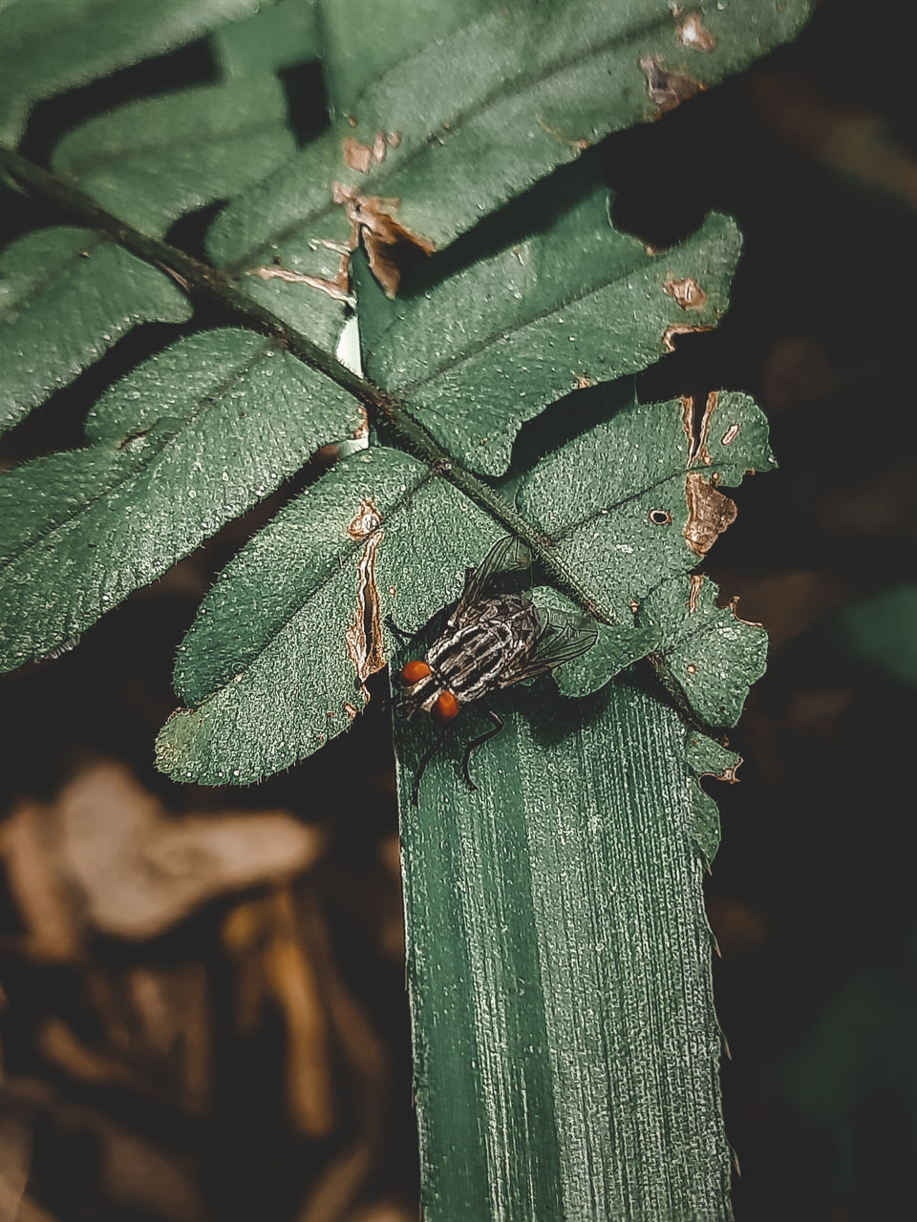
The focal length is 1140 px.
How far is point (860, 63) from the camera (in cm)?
8.5
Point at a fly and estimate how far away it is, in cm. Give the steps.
Position in the image: (488, 648)
Edge pixels: (413, 802), (529, 553)
Apparent size = √((529 − 413)² + (802 − 553)²) = 275 px
Actual size ≈ 1.6 cm
Depth = focal length × actual size / apparent size = 1140 × 1.6 / 275 = 6.6 cm
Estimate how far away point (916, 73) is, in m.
0.08
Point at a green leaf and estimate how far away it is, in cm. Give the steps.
Position in the image: (541, 323)
Edge pixels: (383, 385), (738, 242)
Apparent size = √((738 − 383)² + (385 − 242)²) = 383 px
Actual size ≈ 2.1 cm
Depth = focal length × actual size / apparent size = 1140 × 2.1 / 383 = 6.3 cm
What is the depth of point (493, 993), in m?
0.06
